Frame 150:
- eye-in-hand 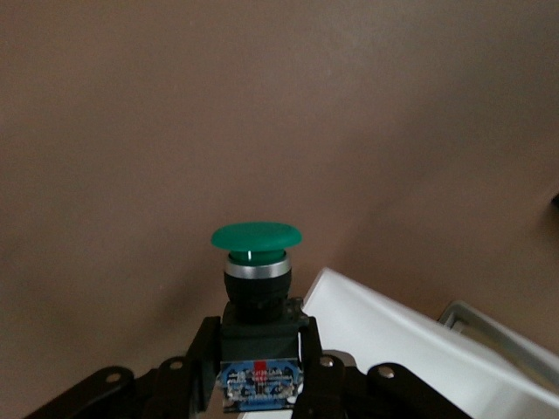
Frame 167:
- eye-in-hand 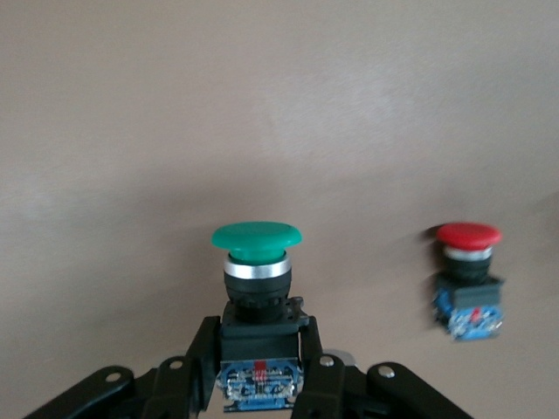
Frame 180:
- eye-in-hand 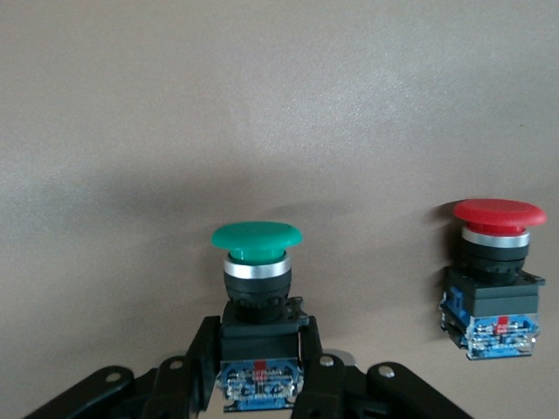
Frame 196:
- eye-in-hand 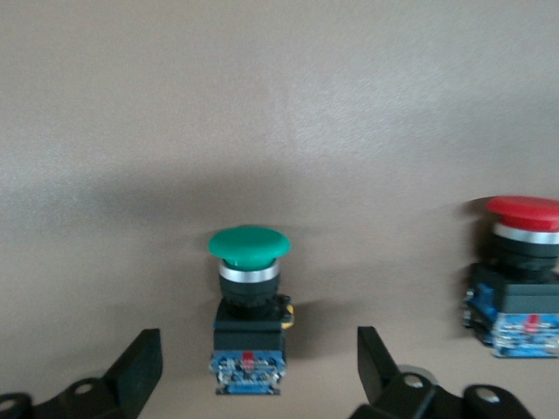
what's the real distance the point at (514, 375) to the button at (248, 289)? 16.9 cm
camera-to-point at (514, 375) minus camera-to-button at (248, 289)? 3.9 cm
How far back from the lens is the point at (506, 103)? 17.1 cm
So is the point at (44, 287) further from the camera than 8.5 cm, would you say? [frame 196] yes
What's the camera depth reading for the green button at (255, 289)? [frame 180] 13.7 cm
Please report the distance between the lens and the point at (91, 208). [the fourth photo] 17.3 cm
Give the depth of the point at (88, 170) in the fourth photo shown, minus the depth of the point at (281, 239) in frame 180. 3.1 cm
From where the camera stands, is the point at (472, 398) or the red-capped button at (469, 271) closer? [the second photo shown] the red-capped button at (469, 271)
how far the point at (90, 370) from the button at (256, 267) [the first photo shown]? 32.3 cm
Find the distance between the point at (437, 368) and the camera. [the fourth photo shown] 19.5 cm
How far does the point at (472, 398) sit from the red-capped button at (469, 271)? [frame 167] 12.4 cm
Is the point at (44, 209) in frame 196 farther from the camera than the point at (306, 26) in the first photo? no
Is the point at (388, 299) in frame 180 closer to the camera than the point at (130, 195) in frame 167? yes
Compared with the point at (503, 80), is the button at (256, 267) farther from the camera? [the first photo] no
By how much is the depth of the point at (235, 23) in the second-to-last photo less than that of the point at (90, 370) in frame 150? 19.0 cm
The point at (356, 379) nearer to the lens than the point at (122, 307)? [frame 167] yes
